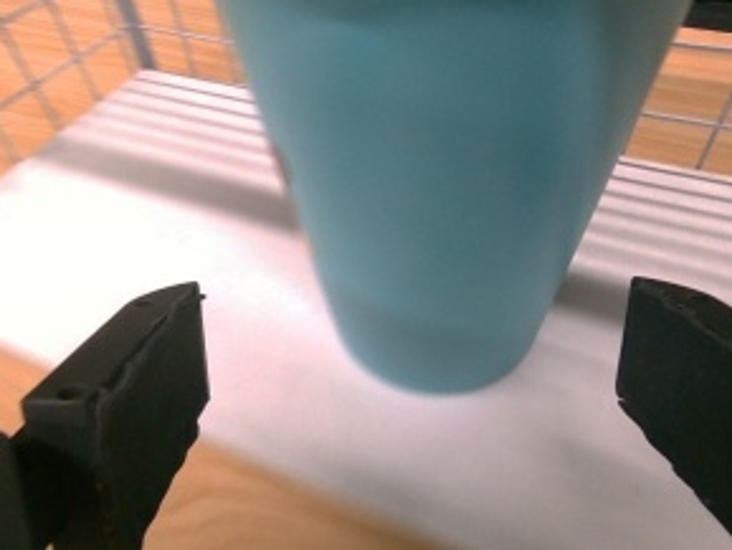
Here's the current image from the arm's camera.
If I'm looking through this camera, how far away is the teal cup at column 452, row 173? approx. 0.091 meters
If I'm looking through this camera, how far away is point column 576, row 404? approx. 0.155 meters
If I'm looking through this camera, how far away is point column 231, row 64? approx. 0.306 meters
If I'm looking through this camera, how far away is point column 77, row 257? approx. 0.210 meters
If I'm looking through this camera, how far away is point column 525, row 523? approx. 0.136 meters
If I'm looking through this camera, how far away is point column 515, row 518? approx. 0.137 meters
